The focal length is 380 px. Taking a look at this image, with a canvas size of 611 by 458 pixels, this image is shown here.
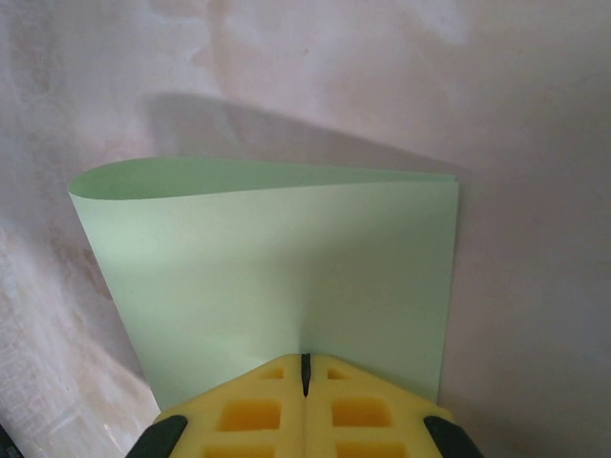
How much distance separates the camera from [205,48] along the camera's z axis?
89mm

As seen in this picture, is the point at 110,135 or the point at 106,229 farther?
the point at 110,135

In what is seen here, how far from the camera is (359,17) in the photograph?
0.065 meters

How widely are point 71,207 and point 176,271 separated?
0.091 metres

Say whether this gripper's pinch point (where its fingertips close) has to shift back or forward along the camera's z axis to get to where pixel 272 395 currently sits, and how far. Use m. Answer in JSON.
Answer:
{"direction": "back", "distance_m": 0.022}

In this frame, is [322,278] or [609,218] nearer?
[609,218]

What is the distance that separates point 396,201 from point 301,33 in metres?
0.038

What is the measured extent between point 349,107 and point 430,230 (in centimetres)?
2.7

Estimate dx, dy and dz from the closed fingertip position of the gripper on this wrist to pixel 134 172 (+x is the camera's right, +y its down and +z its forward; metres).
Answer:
(-0.048, -0.052, 0.009)

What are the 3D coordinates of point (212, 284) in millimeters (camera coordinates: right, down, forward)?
(-23, 13, 93)

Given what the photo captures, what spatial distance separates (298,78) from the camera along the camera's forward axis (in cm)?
7.6

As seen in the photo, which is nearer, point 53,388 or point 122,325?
point 122,325

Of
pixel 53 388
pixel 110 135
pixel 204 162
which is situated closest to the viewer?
pixel 204 162

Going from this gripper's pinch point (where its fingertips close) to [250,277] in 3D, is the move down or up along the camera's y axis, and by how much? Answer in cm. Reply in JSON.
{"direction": "up", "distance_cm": 2.5}

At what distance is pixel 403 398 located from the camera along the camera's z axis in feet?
0.226

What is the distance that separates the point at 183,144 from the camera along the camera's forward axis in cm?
10.2

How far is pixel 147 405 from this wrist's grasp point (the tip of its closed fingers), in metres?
0.105

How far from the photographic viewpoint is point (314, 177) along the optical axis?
7.4 centimetres

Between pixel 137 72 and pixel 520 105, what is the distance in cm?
9.9

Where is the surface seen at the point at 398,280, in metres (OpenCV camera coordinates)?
(0.018, 0.009, 0.071)

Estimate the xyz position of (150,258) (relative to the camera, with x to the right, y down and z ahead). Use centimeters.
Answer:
(-4.1, 0.7, 9.9)

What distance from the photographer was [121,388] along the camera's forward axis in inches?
6.89

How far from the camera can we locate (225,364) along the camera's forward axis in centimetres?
10.5

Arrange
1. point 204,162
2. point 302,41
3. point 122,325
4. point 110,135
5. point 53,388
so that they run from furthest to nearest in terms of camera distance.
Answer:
point 53,388 → point 122,325 → point 110,135 → point 204,162 → point 302,41

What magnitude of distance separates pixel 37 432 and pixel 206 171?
34.9 centimetres

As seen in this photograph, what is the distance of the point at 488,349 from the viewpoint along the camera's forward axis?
0.218ft
